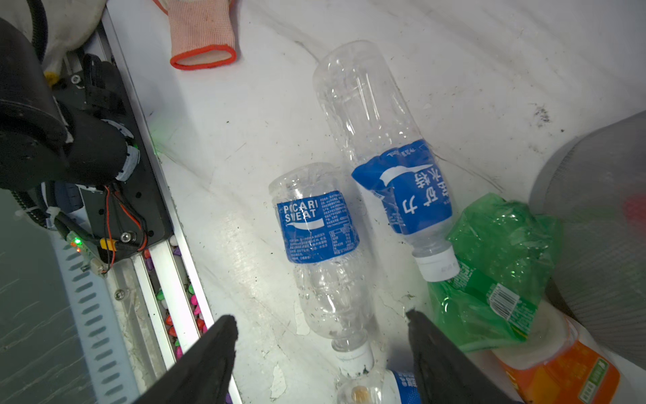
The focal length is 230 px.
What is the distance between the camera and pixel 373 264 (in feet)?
0.75

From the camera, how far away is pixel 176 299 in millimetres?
230

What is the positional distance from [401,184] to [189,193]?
210 millimetres

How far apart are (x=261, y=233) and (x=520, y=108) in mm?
303

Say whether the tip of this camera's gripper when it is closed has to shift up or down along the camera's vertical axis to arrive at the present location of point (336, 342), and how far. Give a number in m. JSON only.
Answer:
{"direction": "down", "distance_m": 0.064}

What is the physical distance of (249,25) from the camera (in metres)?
0.26

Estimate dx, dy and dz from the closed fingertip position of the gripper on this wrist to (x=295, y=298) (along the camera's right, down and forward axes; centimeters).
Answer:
(-2.2, 4.5, 13.1)

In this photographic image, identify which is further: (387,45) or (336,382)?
(387,45)

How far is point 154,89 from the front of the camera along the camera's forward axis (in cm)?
25.3

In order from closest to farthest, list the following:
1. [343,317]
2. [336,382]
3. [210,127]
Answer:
[343,317] < [336,382] < [210,127]

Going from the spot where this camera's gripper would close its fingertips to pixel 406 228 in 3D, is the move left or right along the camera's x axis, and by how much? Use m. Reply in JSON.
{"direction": "right", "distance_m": 0.070}

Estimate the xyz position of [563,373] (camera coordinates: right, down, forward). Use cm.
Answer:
(20.7, 14.2, 19.3)

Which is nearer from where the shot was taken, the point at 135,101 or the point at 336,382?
the point at 336,382

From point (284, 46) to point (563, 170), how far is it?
1.006ft

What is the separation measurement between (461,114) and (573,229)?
13.5 cm

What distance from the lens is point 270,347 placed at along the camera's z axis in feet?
0.72

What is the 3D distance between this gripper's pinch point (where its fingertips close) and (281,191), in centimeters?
10.7

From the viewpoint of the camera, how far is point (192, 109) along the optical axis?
24.9 centimetres

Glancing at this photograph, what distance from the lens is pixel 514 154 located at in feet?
0.79

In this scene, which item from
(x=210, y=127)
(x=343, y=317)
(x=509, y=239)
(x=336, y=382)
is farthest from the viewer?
(x=210, y=127)

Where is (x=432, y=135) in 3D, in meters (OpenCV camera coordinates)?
(0.121, -0.060, 0.242)

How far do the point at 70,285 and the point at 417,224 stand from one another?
0.34 meters

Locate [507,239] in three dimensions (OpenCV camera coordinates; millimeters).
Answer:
(163, 36, 195)

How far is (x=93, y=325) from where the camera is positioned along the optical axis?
0.738ft

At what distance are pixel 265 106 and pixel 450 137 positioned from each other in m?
0.20

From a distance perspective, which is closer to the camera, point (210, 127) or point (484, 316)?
point (484, 316)

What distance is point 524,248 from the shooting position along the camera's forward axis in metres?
0.19
